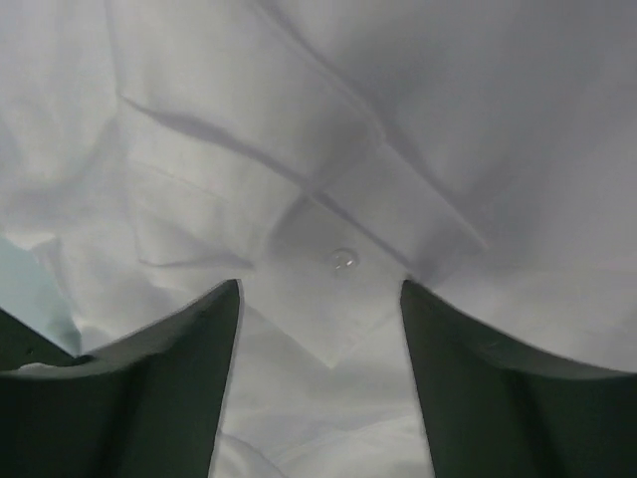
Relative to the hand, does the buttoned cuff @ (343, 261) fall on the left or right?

Right, as far as I can tell.

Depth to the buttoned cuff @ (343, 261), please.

About 16.7 centimeters from the camera.

